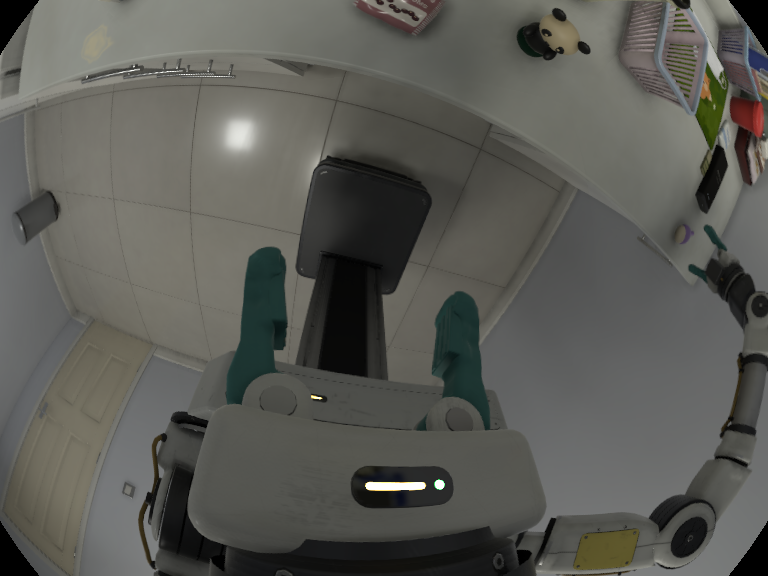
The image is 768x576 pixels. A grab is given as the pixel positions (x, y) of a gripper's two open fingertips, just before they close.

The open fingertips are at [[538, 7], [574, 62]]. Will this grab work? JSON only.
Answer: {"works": true}

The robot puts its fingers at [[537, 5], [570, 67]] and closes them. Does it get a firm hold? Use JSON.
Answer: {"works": true}

